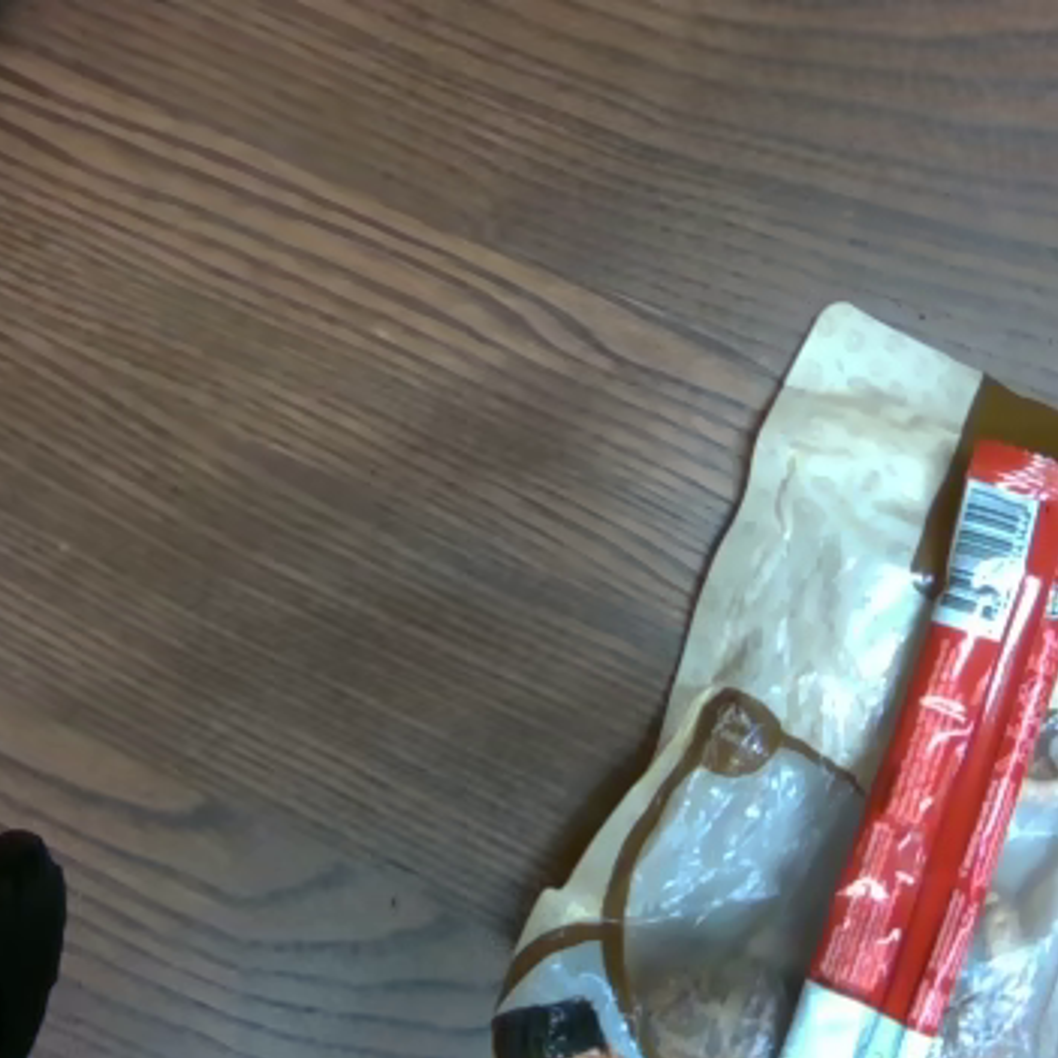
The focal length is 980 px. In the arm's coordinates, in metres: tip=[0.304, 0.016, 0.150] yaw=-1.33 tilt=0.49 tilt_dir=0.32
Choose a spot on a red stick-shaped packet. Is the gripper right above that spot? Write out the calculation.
Red stick-shaped packet: pixel (1041, 510)
Where the gripper would land: (589, 697)
Error right in the picture: about 0.099 m
Error up in the picture: about 0.047 m
Picture right, in the arm's axes = (cos(yaw), sin(yaw)) = (cos(-1.33), sin(-1.33)) = (0.238, -0.971)
Picture up, in the arm's axes = (-sin(yaw), cos(yaw)) = (0.971, 0.238)
Move = error right * picture right + error up * picture up = 0.099 * (0.238, -0.971) + 0.047 * (0.971, 0.238) = (0.069, -0.085) m
Target = tip + move = (0.304, 0.016) + (0.069, -0.085) = (0.373, -0.069) m
Length of the move = sqrt(0.069^2 + (-0.085)^2) = 0.109 m
Lined up (within 0.02 m)? 0.109 >= 0.02, so no
